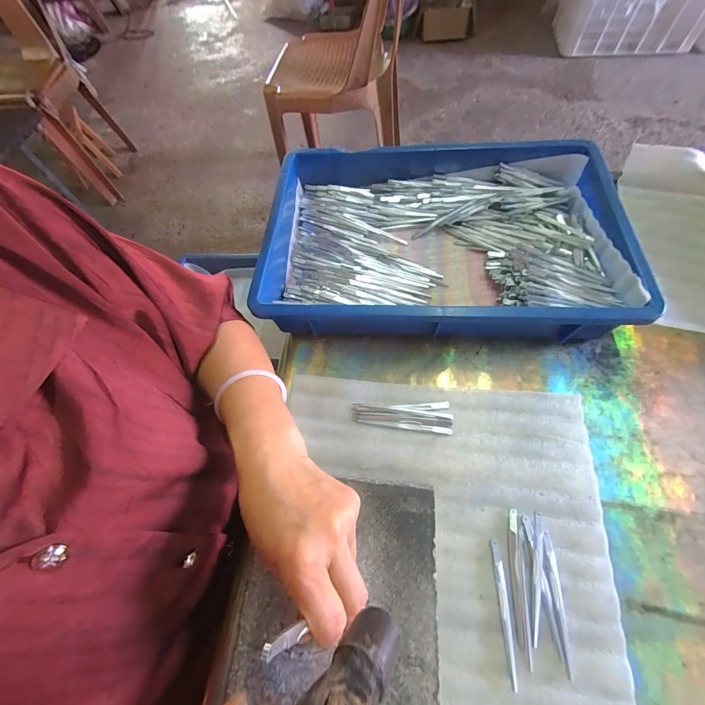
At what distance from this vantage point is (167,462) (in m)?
0.22

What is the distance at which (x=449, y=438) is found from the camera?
34.7cm

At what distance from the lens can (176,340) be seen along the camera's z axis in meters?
0.28

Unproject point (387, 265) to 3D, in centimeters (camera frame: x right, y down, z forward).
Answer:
(4.9, -12.1, 44.5)

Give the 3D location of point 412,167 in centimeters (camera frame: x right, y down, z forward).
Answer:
(9.0, -27.7, 48.1)

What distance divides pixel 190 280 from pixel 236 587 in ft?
1.03

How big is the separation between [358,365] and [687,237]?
19.13 inches

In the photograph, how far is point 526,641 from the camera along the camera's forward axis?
26.9cm

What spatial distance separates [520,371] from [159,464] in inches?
14.53

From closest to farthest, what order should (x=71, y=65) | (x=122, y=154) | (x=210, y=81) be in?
(x=71, y=65) → (x=122, y=154) → (x=210, y=81)

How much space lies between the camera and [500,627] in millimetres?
274

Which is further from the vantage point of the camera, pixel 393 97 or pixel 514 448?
pixel 393 97

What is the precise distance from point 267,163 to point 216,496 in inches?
63.51

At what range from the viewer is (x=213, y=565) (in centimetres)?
27.1

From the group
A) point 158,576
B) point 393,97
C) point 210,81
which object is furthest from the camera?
point 210,81

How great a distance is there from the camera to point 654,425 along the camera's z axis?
0.34 meters

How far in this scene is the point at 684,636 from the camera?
265 mm

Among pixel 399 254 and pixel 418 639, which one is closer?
pixel 418 639

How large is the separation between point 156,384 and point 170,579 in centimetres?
14.0

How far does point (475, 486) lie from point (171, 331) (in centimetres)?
32.2

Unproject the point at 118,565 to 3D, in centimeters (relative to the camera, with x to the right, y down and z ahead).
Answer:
(-14.0, 12.7, 19.1)

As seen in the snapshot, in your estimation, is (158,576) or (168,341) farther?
(168,341)

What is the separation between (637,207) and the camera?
1.514ft
